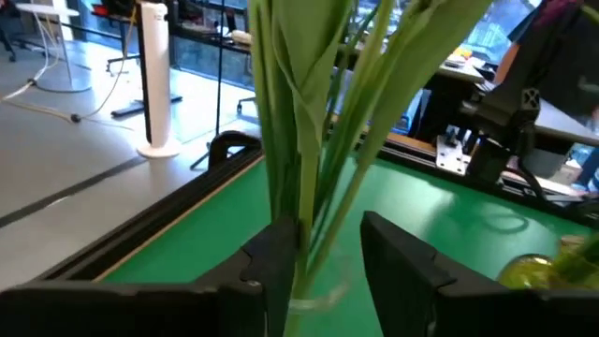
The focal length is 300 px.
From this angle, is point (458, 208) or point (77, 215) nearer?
point (458, 208)

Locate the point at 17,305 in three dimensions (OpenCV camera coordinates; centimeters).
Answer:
(-3.4, 1.6, 3.6)

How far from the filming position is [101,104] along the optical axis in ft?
9.068

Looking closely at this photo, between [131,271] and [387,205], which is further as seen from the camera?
[387,205]

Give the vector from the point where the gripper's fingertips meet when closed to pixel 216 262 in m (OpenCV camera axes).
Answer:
(-0.095, 0.071, 0.189)

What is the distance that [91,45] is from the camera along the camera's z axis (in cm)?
387.8

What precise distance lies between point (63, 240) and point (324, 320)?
162.8 cm

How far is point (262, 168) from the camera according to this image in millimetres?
473

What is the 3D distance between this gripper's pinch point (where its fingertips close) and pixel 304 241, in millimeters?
12

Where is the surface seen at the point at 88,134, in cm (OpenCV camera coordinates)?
(-162.1, -28.4, 227.7)

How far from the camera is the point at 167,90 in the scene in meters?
2.035

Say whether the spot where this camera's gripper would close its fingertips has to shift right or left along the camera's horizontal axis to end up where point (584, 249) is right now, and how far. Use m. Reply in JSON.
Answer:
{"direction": "right", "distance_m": 0.170}

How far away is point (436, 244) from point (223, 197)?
0.279 metres

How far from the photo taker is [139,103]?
2861mm

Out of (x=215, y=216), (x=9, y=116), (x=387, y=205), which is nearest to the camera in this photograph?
(x=215, y=216)

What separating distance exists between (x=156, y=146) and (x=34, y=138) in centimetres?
84.0

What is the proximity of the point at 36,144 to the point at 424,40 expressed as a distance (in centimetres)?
270.9

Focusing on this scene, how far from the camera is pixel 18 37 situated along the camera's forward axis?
333.5cm

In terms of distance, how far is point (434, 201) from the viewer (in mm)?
473

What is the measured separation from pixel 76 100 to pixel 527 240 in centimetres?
341.9

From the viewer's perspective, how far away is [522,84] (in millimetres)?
452

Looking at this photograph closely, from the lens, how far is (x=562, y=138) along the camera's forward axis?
76.8cm

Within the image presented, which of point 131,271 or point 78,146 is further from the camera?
point 78,146

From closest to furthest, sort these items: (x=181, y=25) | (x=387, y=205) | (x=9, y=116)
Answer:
(x=387, y=205) < (x=181, y=25) < (x=9, y=116)

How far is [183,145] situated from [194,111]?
72.1 centimetres

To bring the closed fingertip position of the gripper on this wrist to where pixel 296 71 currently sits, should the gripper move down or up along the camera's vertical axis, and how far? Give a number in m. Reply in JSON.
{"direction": "up", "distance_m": 0.050}

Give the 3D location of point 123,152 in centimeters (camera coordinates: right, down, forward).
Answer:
(-128.0, -14.0, 215.1)
